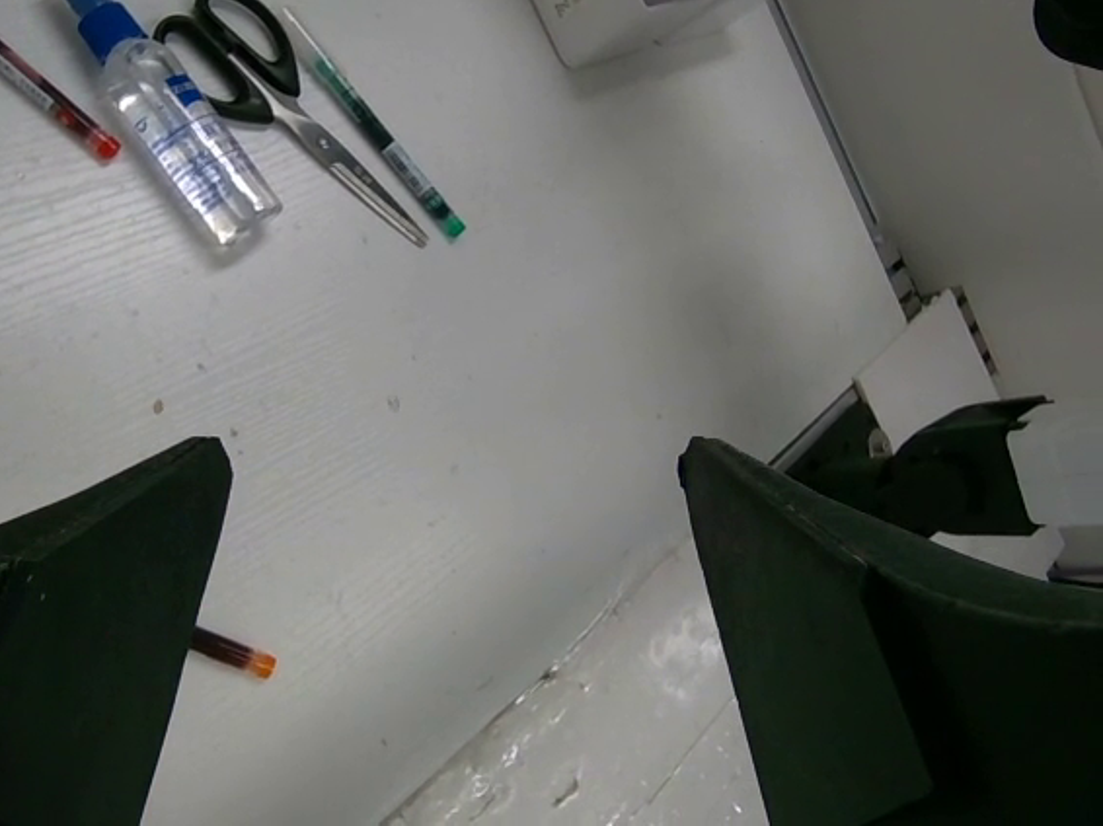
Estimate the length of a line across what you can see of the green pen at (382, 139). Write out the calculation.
Physical size ≈ 13.7 cm
Edges: (282, 20), (460, 232)
Apparent size = sqrt((460 - 282)^2 + (232 - 20)^2) = 277 px
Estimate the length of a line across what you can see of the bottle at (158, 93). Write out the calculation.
Physical size ≈ 3.4 cm
Edges: (122, 120), (186, 73)
Apparent size = sqrt((186 - 122)^2 + (120 - 73)^2) = 79 px
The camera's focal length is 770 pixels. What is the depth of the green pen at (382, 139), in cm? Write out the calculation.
Depth = focal length * physical size / apparent size = 770 * 13.7 / 277 = 38.1 cm
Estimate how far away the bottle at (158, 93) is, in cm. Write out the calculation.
Depth = focal length * physical size / apparent size = 770 * 3.4 / 79 = 33.1 cm
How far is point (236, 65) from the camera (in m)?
0.353
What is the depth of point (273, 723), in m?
0.317
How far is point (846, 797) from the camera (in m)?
0.087
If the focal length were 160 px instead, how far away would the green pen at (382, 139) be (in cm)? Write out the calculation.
Depth = focal length * physical size / apparent size = 160 * 13.7 / 277 = 7.9 cm
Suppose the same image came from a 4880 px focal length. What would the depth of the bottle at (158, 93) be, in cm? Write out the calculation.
Depth = focal length * physical size / apparent size = 4880 * 3.4 / 79 = 210.0 cm
